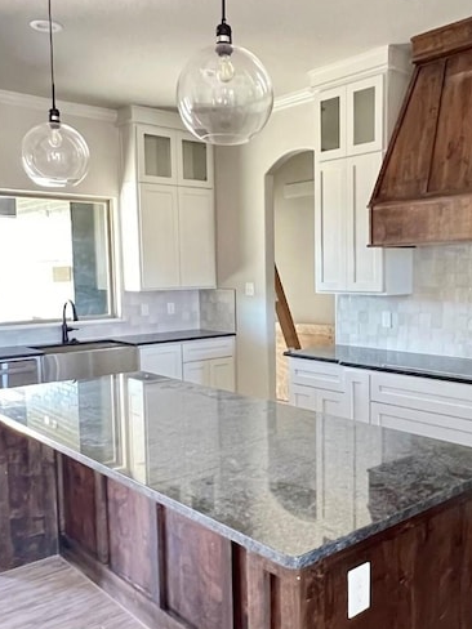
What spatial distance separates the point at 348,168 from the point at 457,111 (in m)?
0.90

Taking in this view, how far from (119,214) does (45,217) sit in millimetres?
637

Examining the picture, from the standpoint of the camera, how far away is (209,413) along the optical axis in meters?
2.56

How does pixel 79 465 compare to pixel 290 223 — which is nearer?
pixel 79 465

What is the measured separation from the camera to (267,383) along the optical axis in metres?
5.79

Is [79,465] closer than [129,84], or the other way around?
[79,465]

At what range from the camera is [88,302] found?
580cm

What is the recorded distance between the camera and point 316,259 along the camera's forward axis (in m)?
4.58

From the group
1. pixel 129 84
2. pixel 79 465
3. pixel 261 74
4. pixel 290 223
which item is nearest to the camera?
pixel 261 74

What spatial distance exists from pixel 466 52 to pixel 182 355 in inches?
134

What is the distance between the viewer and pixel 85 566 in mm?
3121

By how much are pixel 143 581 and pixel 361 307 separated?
2697 mm

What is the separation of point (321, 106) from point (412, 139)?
36.9 inches

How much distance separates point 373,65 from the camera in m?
4.00

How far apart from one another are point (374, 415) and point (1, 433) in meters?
2.16

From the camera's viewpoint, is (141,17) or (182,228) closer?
(141,17)

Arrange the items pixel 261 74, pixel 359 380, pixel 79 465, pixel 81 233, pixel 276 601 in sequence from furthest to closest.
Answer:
pixel 81 233 > pixel 359 380 > pixel 79 465 > pixel 261 74 > pixel 276 601

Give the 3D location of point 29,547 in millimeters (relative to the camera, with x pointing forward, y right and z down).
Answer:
(3291, -1065, 1212)

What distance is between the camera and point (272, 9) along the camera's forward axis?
132 inches

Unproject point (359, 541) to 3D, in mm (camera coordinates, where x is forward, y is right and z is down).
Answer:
(1421, 292, 538)

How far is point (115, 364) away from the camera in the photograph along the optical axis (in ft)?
17.0

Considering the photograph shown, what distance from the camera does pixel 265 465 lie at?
6.16 feet

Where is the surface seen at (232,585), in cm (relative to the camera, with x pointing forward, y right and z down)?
(210, -1, 93)
